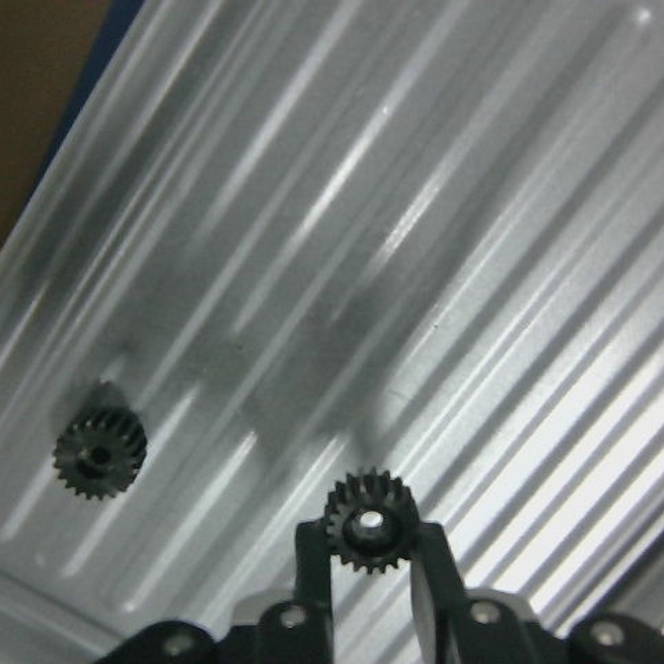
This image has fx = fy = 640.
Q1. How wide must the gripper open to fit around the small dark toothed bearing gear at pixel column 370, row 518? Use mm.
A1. 22 millimetres

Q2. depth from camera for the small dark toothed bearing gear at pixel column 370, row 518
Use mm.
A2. 163 millimetres

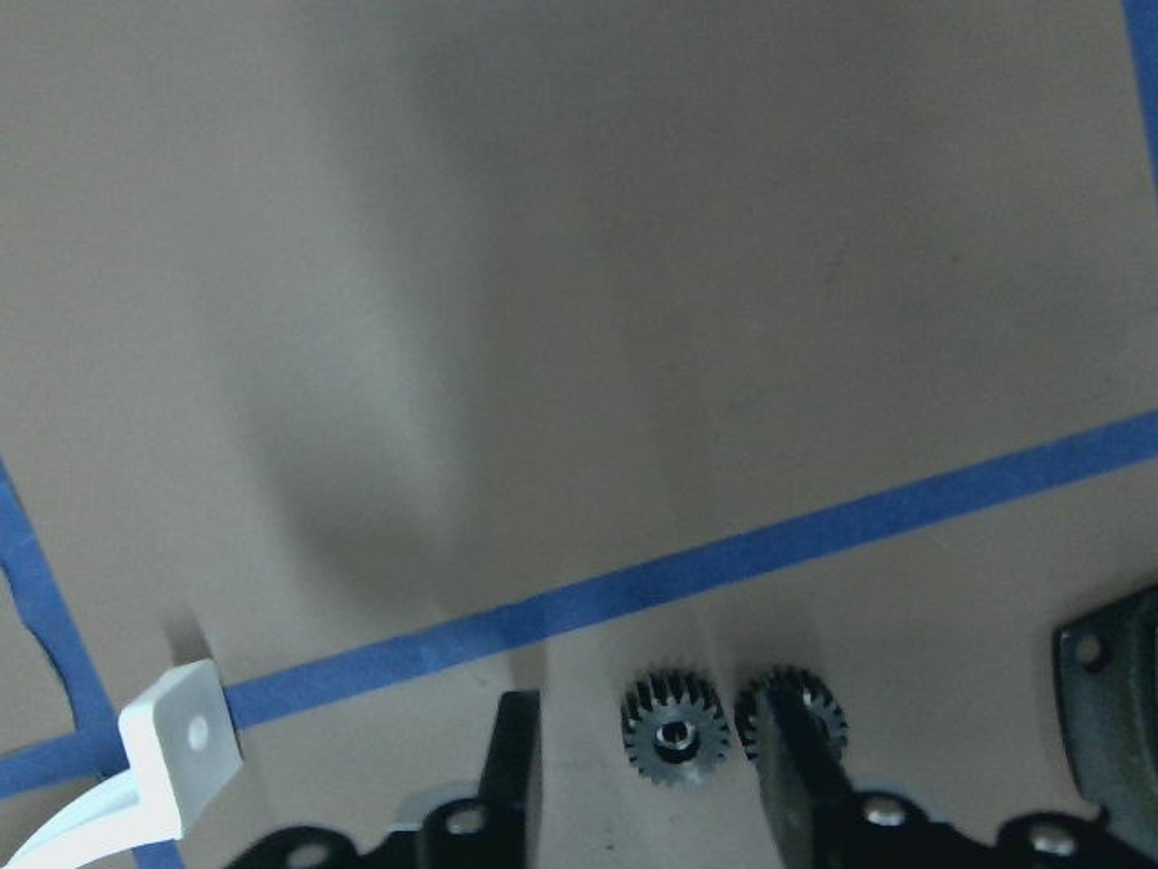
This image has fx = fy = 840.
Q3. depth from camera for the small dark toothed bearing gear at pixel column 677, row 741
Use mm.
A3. 179 millimetres

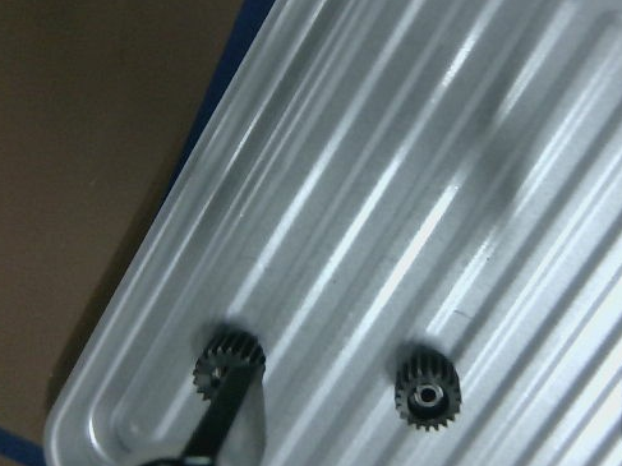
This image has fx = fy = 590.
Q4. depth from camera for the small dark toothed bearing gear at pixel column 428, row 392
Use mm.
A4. 197 millimetres

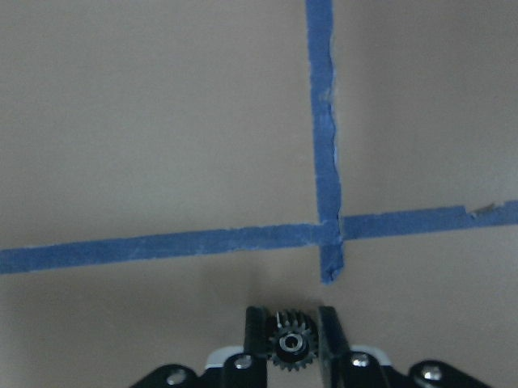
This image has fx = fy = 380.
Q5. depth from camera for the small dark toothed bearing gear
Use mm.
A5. 147 millimetres

